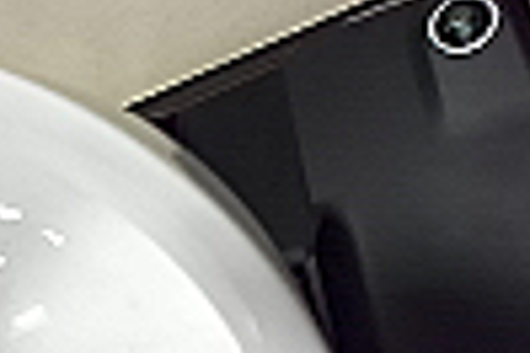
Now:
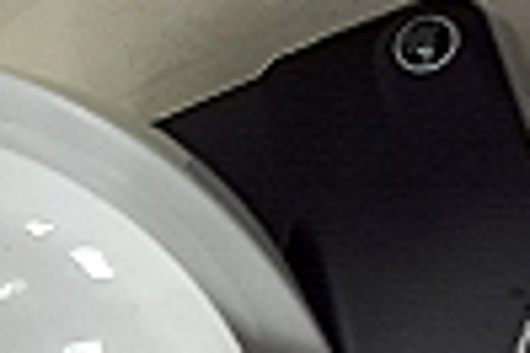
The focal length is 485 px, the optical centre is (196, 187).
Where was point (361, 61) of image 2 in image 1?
[392, 44]
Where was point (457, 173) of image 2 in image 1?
[498, 159]
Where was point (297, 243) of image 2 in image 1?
[326, 233]
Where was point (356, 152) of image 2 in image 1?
[388, 138]
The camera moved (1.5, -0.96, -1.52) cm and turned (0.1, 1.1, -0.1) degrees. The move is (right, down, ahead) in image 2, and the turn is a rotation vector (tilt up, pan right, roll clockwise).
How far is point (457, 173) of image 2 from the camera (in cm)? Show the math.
In image 1: (498, 159)
Lens distortion: small
With the camera's turn undone = (498, 159) rotated by (-0.1, -1.1, 0.1) degrees = (485, 161)
Parallax in x = 485 - 457 = 28 px
Pixels from centre = 485 - 196 = 289 px
Depth = (focal length * move right - pixels from centre * move ahead) / parallax = (485 * 1.5 - 289 * (-1.52)) / 28 = (727.5 - (-439.28)) / 28 = 1166.78 / 28 = 41.7 cm
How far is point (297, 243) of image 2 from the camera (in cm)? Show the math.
In image 1: (326, 233)
Lens distortion: small
With the camera's turn undone = (326, 233) rotated by (-0.1, -1.1, 0.1) degrees = (316, 234)
Parallax in x = 316 - 297 = 19 px
Pixels from centre = 316 - 196 = 120 px
Depth = (focal length * move right - pixels from centre * move ahead) / parallax = (485 * 1.5 - 120 * (-1.52)) / 19 = (727.5 - (-182.4)) / 19 = 909.9 / 19 = 47.9 cm
